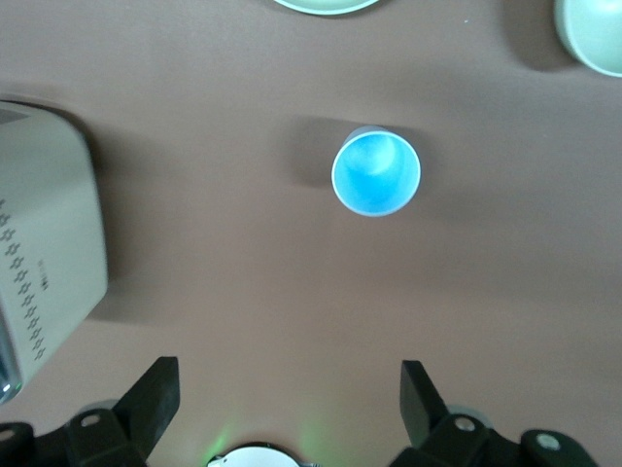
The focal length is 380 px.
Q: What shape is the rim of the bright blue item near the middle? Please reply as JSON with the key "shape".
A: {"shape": "circle"}
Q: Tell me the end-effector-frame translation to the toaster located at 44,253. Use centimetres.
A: 23.7 to the left, 3.2 up and 18.1 forward
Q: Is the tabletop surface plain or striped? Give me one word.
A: Plain
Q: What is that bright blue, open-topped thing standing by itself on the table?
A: A blue cup
